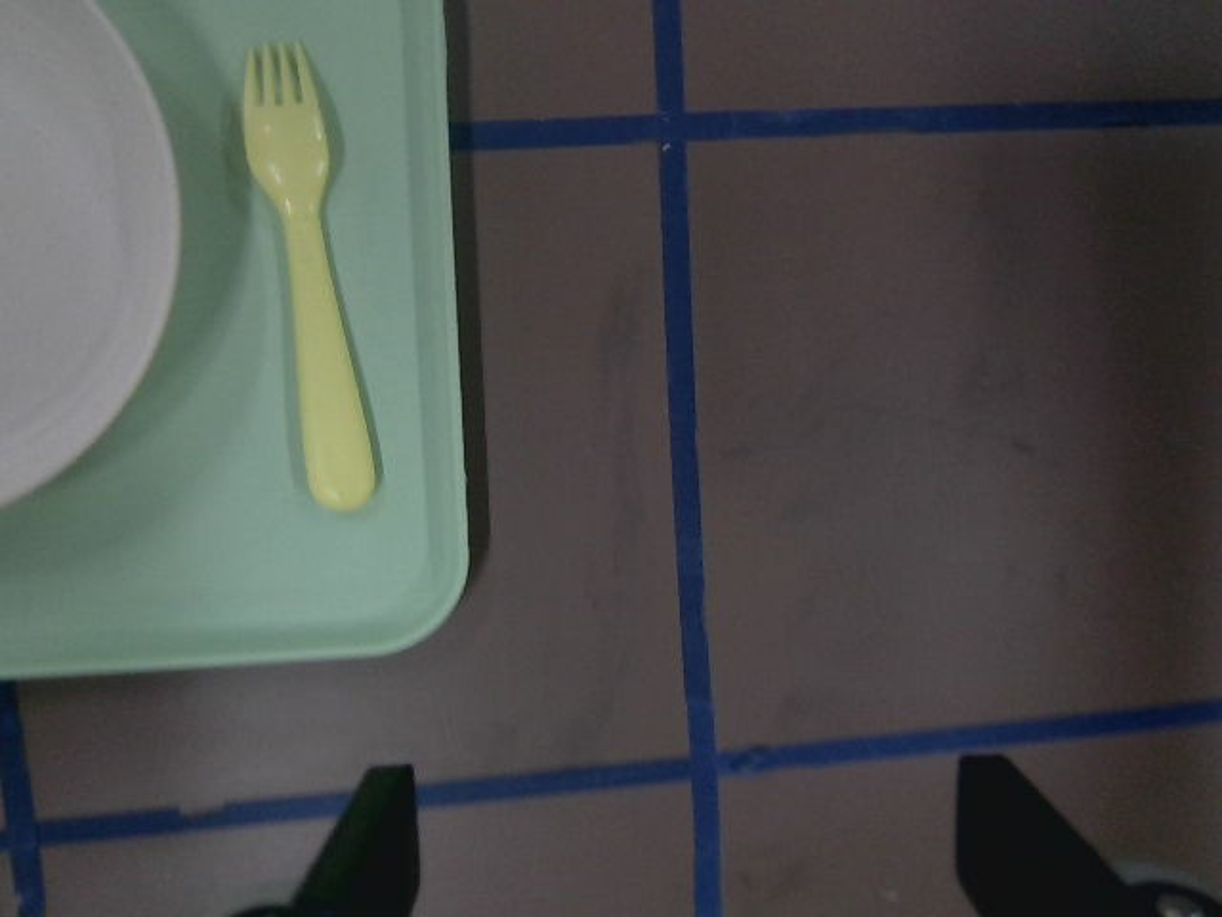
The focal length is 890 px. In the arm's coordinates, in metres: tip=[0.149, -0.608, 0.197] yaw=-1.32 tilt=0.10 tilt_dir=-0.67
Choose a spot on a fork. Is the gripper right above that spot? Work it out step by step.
Fork: at (281, 113)
Spot straight below the gripper: (612, 594)
Error right in the picture ≈ -0.110 m
Error up in the picture ≈ 0.172 m
Picture right, in the arm's axes = (cos(yaw), sin(yaw)) = (cos(-1.32), sin(-1.32)) = (0.248, -0.969)
Picture up, in the arm's axes = (-sin(yaw), cos(yaw)) = (0.969, 0.248)
Move = error right × picture right + error up × picture up = -0.110 × (0.248, -0.969) + 0.172 × (0.969, 0.248) = (0.139, 0.149) m
New position = tip + move = (0.149, -0.608) + (0.139, 0.149) = (0.288, -0.459) m
Length of the move = √(0.139² + 0.149²) = 0.204 m
Lined up (within 0.02 m)? 0.204 ≥ 0.02, so no
